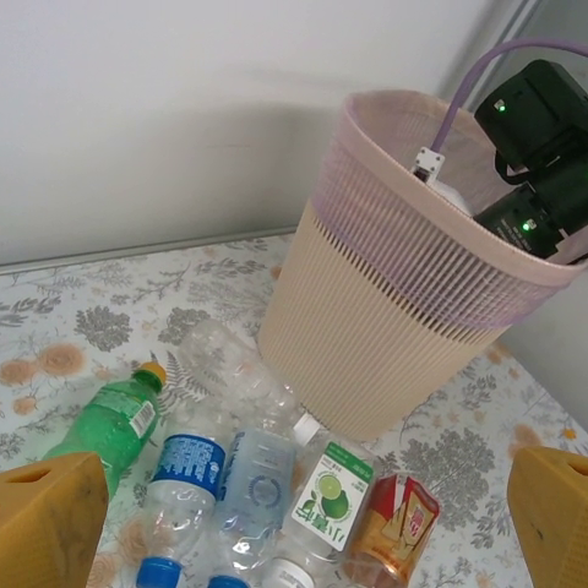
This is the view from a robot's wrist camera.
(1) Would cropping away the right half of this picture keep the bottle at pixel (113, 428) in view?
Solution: yes
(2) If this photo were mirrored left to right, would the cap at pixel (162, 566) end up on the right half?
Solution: yes
